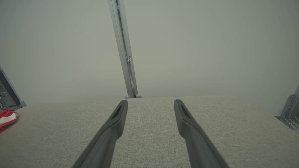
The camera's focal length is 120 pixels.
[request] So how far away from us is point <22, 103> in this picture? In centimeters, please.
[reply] 95.6 centimeters.
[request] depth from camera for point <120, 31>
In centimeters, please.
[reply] 64.1 centimeters.
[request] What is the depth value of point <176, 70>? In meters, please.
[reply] 0.690 meters.
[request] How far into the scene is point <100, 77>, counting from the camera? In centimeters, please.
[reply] 76.6 centimeters.
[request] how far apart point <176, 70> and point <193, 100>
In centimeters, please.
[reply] 29.9 centimeters.
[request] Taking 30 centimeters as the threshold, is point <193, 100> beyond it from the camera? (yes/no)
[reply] Yes.
